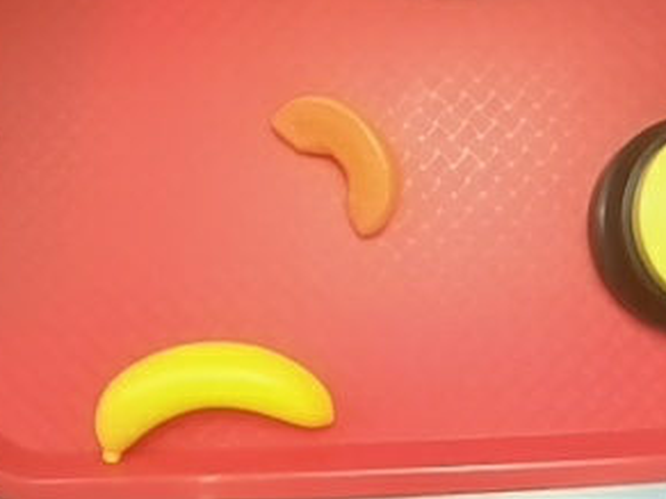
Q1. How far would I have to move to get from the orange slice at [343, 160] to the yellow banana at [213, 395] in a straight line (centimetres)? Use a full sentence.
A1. The distance separating the orange slice at [343, 160] and the yellow banana at [213, 395] is roughly 10.2cm.

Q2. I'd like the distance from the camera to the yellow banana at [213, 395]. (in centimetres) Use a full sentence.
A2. The scene depth at the yellow banana at [213, 395] is 27.9cm.

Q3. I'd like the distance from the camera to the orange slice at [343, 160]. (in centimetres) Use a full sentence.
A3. From the viewpoint of this photo, the orange slice at [343, 160] is 29.8cm away.

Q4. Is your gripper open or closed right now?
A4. I can't tell, because the gripper's fingers aren't clearly in view.

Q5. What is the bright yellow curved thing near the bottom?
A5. A toy banana

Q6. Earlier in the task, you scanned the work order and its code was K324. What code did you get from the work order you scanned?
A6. The work order code was K324.

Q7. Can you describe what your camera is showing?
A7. I see a red textured tray holding a yellow toy banana and a curved orange piece, with a round black and yellow object partly in view at the right edge.

